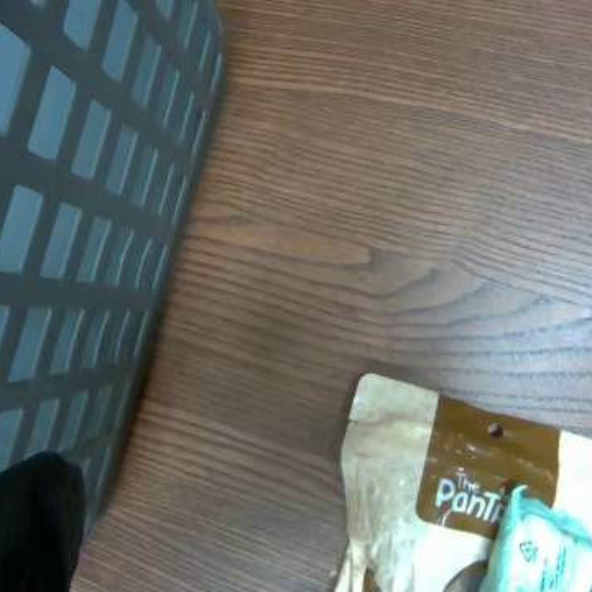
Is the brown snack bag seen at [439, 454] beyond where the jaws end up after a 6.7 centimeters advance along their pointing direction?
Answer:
Yes.
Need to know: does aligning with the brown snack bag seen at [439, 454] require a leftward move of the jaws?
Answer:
No.
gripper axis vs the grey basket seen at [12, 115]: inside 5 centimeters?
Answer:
No.
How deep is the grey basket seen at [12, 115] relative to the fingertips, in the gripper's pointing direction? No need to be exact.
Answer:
About 8 centimeters along the axis.
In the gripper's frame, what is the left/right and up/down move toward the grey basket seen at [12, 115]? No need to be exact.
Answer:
The gripper should go 9 centimeters left and 5 centimeters up.
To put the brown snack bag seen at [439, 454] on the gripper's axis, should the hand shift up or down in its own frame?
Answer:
The gripper should go down.
